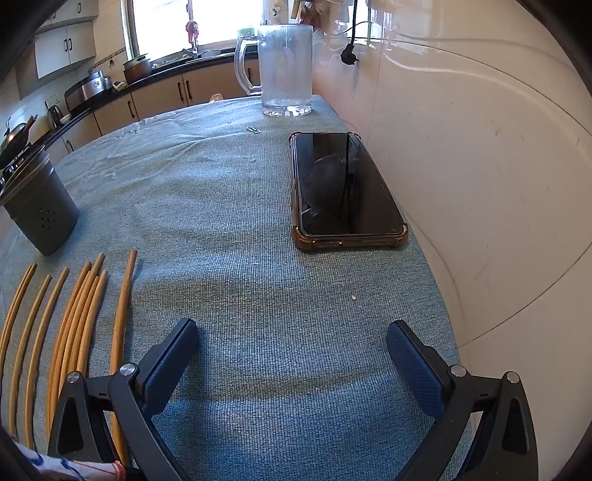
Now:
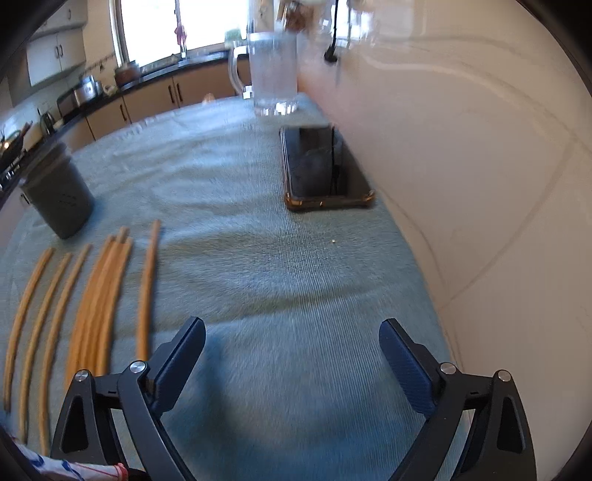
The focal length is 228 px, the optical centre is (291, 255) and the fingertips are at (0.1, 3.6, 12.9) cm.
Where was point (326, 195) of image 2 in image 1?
[347, 232]
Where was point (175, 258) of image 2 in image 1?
[151, 306]
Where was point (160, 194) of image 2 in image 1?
[143, 213]
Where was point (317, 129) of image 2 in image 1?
[332, 136]
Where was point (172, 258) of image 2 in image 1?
[147, 305]
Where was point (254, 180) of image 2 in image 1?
[255, 202]
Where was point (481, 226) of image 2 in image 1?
[518, 267]
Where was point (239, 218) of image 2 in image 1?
[232, 256]
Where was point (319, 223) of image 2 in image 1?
[337, 270]
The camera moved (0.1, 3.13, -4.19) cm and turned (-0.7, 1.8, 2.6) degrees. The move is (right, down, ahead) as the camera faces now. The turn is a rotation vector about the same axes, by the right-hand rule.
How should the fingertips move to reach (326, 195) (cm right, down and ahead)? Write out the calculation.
In image 1: (347, 232)
Lens distortion: small
Without the rotation = (347, 232) rotated by (0.7, -1.8, -2.6) degrees = (338, 227)
Parallax in y = 227 − 195 = 32 px
Pixels from centre = 227 − 255 = -28 px
Depth = (focal length × move down − pixels from centre × move ahead) / parallax = (228 × 3.13 − (-28) × (-4.19)) / 32 = (713.64 − 117.32) / 32 = 596.32 / 32 = 18.6 cm
Right of the camera ≈ 3.0 cm
Down from the camera ≈ -5.1 cm
Offset = (right, down, depth) − fingertips = (3.0, -5.1, 18.6) − (0.1, 3.6, 12.9) = (2.9, -8.7, 5.7) cm
If I closed now, would that point be between the fingertips? no
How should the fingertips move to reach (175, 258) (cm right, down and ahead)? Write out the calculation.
In image 1: (151, 306)
Lens distortion: too large to triangulate
Depth ≈ 15.7 cm
Right of the camera ≈ -8.9 cm
Down from the camera ≈ 0.2 cm
Offset = (right, down, depth) − fingertips = (-8.9, 0.2, 15.7) − (0.1, 3.6, 12.9) = (-9.0, -3.4, 2.8) cm
If I closed now, would that point be between the fingertips? no
